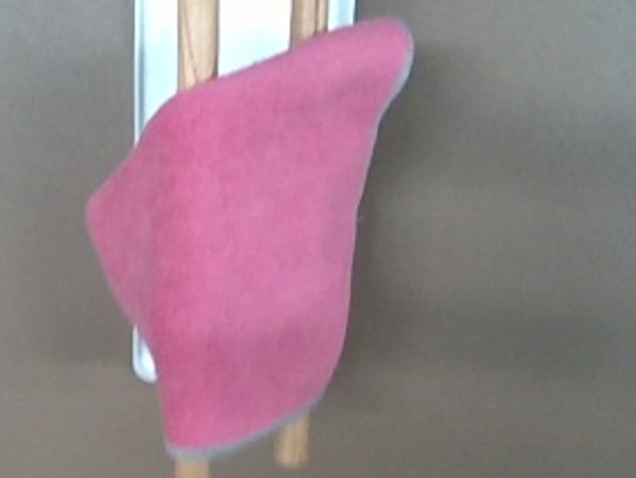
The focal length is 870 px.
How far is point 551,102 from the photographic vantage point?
0.456 metres

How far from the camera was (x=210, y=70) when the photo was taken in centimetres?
31.1

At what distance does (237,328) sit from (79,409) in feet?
0.598

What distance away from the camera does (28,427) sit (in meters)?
0.470

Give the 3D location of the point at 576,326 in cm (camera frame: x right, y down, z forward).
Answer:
(13.8, 4.8, 48.3)

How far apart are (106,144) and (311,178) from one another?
14.8 centimetres

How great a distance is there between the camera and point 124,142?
44.1 cm

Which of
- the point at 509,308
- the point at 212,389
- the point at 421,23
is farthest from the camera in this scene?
the point at 509,308

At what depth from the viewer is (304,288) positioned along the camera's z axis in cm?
34.9

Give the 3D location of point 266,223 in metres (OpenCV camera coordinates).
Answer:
(-0.020, -0.006, 0.329)

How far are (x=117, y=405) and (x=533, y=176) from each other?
0.253 m

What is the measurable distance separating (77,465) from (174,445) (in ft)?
0.532

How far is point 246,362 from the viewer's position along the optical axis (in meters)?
0.338

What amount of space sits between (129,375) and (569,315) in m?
0.240

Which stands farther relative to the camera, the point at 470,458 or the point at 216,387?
the point at 470,458

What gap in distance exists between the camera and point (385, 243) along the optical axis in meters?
0.465

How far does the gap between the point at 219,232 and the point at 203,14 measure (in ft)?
0.254

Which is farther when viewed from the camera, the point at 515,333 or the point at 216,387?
the point at 515,333

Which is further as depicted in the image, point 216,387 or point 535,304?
point 535,304

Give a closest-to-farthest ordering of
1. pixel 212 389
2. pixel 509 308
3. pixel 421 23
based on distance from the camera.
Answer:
pixel 212 389
pixel 421 23
pixel 509 308

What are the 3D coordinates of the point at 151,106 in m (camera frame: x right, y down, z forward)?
(-0.084, -0.066, 0.434)

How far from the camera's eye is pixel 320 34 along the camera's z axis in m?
0.332

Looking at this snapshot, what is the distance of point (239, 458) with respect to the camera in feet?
1.590
